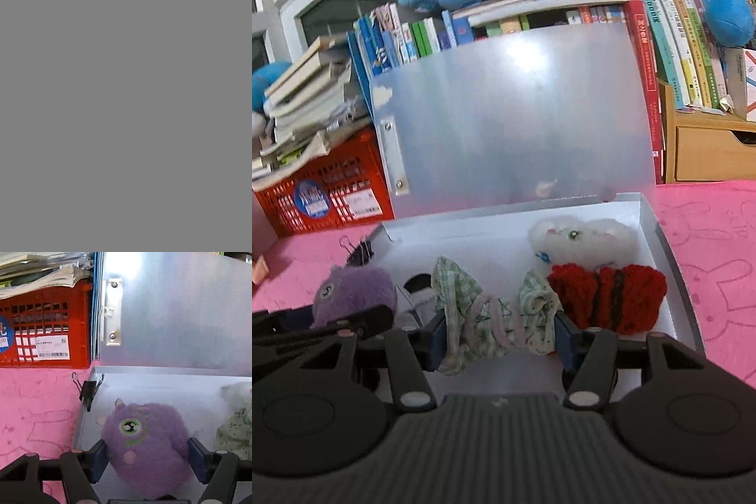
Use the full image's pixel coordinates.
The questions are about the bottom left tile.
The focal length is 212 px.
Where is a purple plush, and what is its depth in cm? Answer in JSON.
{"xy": [146, 440], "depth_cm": 13.0}
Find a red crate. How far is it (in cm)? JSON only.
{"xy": [7, 333], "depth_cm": 29.4}
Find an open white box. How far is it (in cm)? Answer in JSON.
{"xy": [138, 387], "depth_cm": 28.2}
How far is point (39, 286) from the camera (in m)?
0.190
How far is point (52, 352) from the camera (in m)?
0.320
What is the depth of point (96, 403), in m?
0.243
